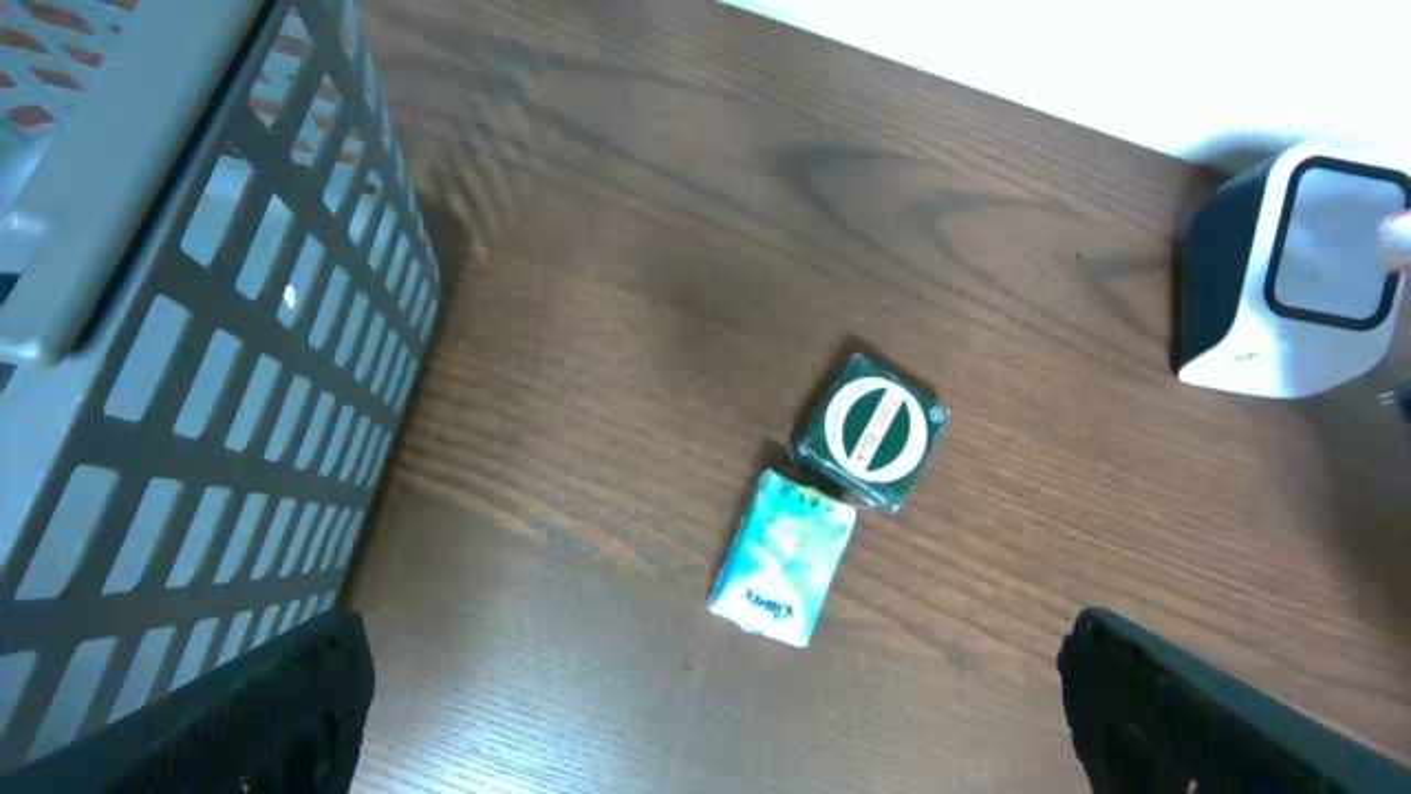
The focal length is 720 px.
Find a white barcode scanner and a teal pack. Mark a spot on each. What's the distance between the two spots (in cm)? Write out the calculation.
White barcode scanner: at (1290, 294), depth ≈ 37.4 cm
Teal pack: at (796, 526), depth ≈ 35.5 cm
Offset in the image plane ≈ 28.9 cm
Depth offset = 37.4 - 35.5 = 1.9 cm
Distance = sqrt(offset in the image plane^2 + depth offset^2) = sqrt(28.9^2 + 1.9^2) = 29.0 cm
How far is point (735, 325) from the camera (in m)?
0.41
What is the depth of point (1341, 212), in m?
0.37
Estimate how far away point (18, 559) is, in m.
0.12
